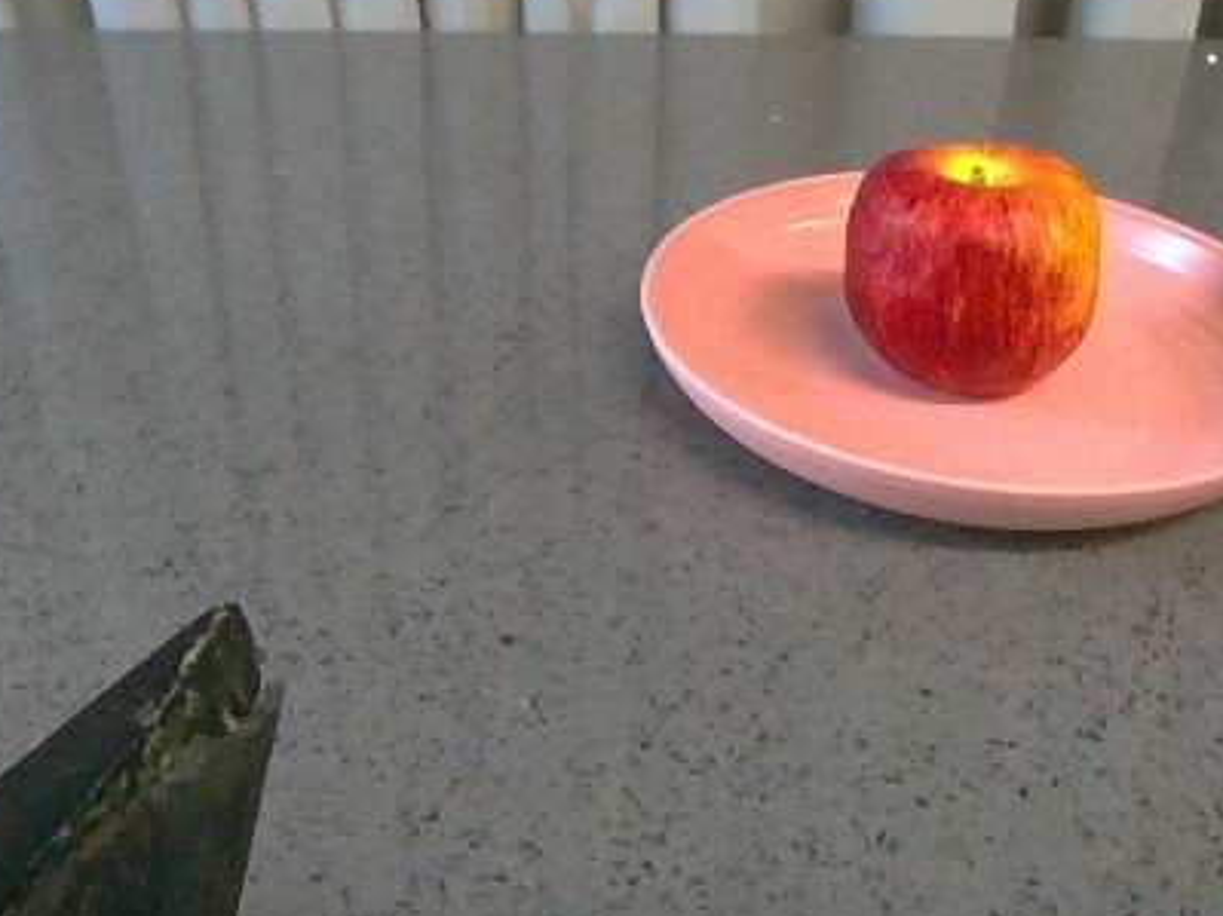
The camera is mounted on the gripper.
**As the camera sees it, how much left or right, up or down, and forward or back does the apple at (970,237) need to travel to get to the shallow pink plate at (1203,375)?
[A] 8 cm left, then 4 cm up, then 4 cm forward [B] 8 cm right, then 4 cm up, then 4 cm forward [C] 8 cm right, then 4 cm down, then 4 cm forward [D] 8 cm left, then 4 cm down, then 4 cm forward**
[C] 8 cm right, then 4 cm down, then 4 cm forward

**Does the apple at (970,237) measure over 9 cm across?
[A] Yes [B] No**
[B] No

